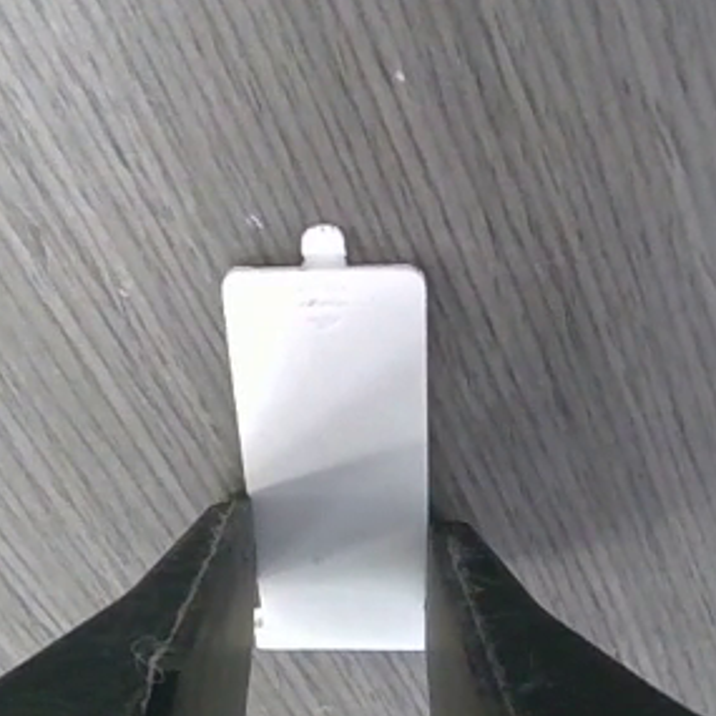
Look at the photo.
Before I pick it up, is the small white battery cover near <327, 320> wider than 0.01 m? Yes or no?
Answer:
Yes.
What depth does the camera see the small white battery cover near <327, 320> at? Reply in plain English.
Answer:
Relative to the camera, the small white battery cover near <327, 320> sits at a depth of 5.2 in.
